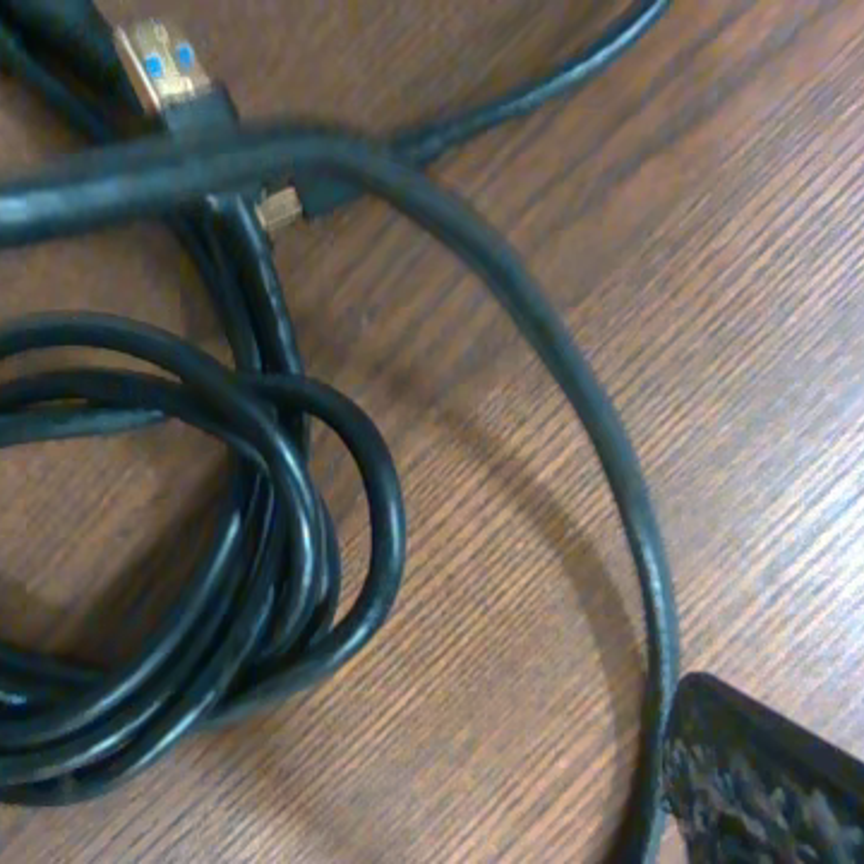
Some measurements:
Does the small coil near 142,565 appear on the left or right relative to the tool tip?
left

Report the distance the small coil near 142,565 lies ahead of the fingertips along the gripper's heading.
2.1 inches along the approach axis.

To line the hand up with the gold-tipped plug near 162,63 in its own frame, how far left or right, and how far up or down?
Move 1.2 inches to the left and 2.8 inches up.

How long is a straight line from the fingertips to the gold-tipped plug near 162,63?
It measures 4.5 inches.

